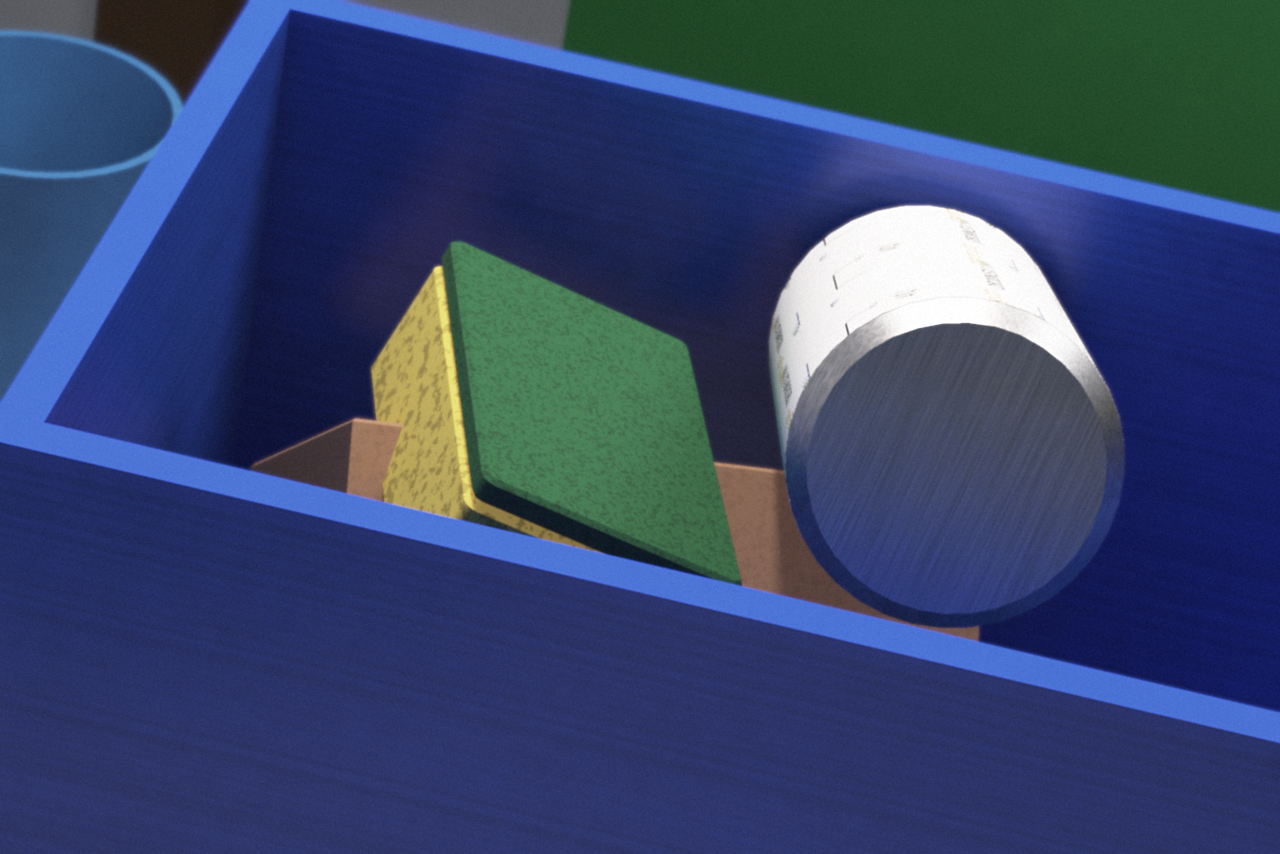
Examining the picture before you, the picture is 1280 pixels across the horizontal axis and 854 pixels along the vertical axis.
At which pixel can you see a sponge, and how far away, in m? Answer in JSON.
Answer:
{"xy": [550, 420], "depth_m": 0.755}

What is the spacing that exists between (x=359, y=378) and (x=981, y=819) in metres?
0.254

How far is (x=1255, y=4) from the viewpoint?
127.6 cm

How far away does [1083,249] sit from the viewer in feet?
2.722

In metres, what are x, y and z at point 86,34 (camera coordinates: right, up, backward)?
(-0.446, 0.316, -2.981)

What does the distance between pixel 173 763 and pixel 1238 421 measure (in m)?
0.274

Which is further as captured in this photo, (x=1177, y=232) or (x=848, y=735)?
(x=1177, y=232)

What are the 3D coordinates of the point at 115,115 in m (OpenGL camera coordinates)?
(-0.153, 0.091, -1.081)

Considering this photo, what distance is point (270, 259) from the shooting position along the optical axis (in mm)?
868

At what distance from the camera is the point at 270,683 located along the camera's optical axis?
27.18 inches

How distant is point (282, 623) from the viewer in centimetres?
68.3

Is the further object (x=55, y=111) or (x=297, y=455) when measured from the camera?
(x=55, y=111)

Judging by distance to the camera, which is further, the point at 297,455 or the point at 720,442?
the point at 720,442

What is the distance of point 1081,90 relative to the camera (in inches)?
52.47

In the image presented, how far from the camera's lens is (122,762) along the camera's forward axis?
0.706 metres

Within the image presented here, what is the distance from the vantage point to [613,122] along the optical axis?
0.833 m

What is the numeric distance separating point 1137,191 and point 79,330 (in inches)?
9.84

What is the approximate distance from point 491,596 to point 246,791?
7.0 centimetres
